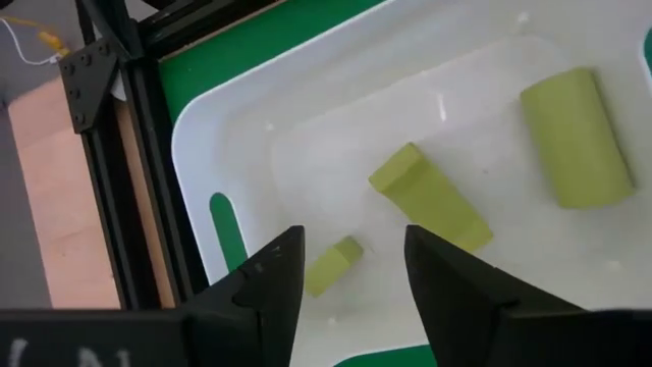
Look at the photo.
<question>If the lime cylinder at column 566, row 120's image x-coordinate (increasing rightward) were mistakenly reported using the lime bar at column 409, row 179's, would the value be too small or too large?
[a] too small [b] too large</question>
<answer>[a] too small</answer>
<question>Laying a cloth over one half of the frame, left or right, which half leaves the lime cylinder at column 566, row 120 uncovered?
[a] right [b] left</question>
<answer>[b] left</answer>
